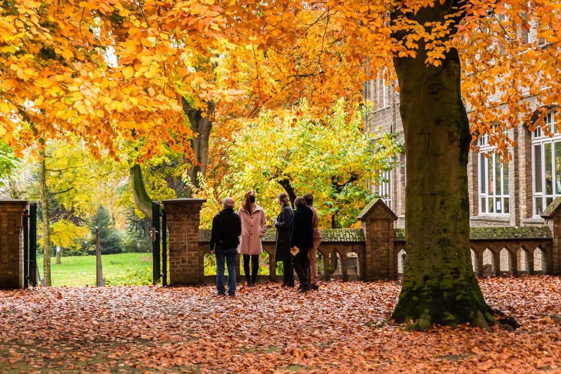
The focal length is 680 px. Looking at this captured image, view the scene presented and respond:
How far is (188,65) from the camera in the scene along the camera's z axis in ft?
60.9

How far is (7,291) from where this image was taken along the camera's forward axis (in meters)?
13.4

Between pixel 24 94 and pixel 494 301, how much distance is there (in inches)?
293

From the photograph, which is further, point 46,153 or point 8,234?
point 46,153

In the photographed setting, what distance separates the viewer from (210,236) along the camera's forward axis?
45.3 ft

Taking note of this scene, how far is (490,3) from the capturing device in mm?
7974

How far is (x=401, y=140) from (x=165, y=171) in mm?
14189

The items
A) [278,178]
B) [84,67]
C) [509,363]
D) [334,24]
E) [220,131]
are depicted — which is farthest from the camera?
[220,131]

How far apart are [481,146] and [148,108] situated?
15.7 metres

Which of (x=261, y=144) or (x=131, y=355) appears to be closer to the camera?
(x=131, y=355)

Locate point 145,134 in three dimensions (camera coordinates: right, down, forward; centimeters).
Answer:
(-249, -96, 1259)

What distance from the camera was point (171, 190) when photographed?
33370 millimetres

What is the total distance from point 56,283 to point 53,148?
788 cm

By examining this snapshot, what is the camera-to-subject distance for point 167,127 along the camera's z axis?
41.3ft

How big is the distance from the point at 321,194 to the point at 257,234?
7737 millimetres

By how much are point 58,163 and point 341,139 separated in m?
15.6

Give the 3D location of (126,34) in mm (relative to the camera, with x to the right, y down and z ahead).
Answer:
(-2305, -2280, 10174)

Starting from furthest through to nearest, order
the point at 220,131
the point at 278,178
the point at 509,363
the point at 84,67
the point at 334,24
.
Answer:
the point at 220,131 > the point at 278,178 > the point at 334,24 > the point at 84,67 > the point at 509,363

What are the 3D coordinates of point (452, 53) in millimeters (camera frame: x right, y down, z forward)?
(2229, -1725, 8809)

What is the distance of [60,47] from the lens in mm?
8735

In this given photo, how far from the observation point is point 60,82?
7.56 m

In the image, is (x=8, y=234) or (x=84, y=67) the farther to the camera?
(x=8, y=234)

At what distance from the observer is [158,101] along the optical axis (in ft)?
25.9
